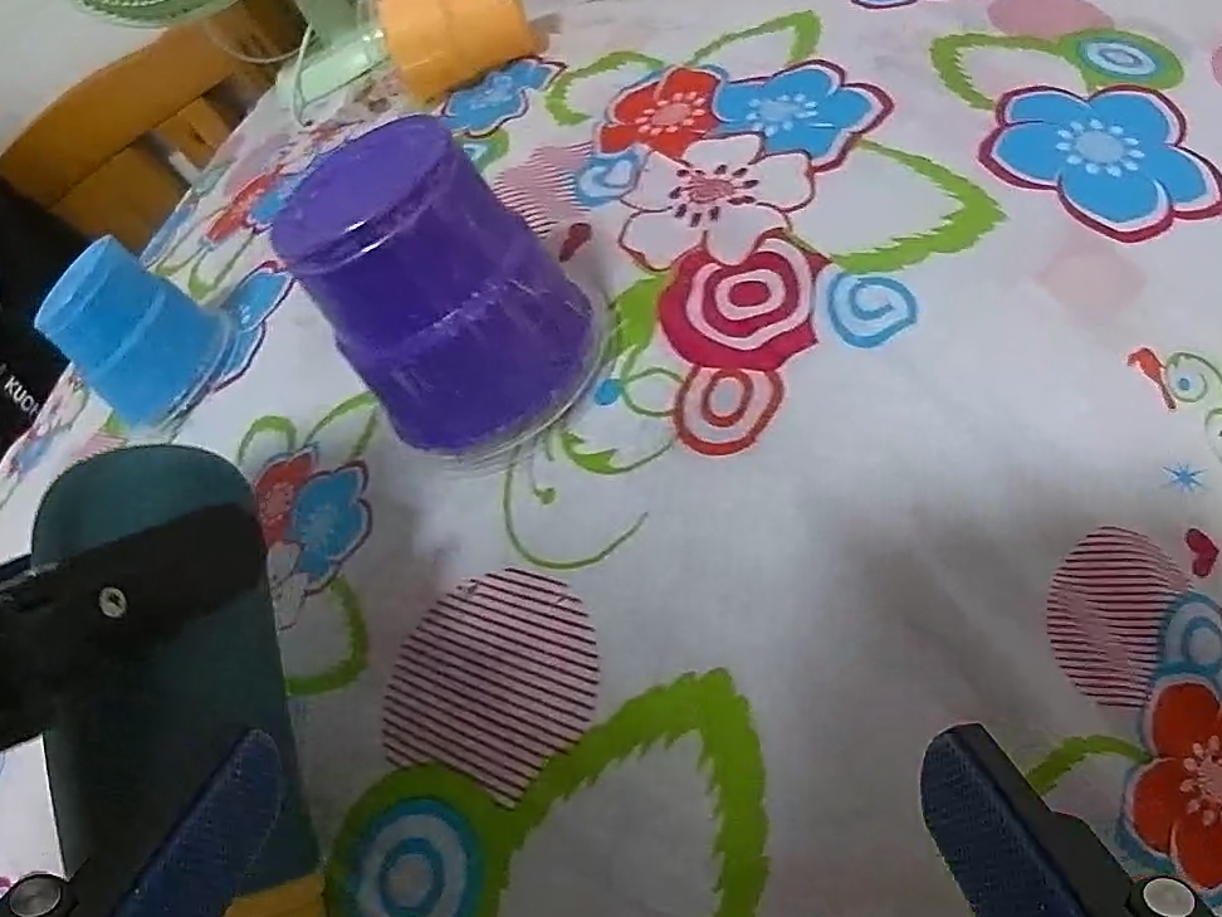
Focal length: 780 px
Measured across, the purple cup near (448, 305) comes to 5.7 centimeters.
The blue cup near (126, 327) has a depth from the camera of 28.2 centimeters.
